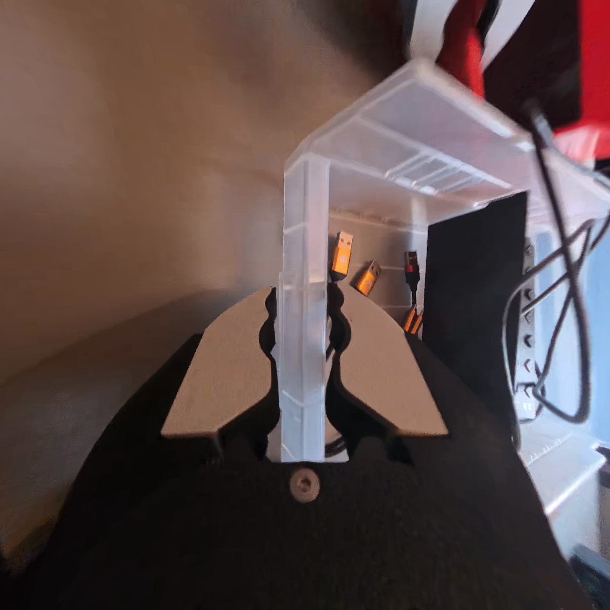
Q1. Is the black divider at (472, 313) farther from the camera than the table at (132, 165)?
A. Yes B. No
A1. A

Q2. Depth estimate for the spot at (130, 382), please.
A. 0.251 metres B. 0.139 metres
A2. B

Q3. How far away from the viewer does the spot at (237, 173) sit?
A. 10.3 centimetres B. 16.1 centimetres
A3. B

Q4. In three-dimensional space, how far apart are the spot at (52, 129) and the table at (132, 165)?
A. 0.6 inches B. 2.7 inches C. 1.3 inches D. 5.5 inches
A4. C

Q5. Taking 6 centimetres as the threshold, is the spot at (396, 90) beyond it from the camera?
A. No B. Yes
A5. B

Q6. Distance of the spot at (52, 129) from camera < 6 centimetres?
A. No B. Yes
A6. A

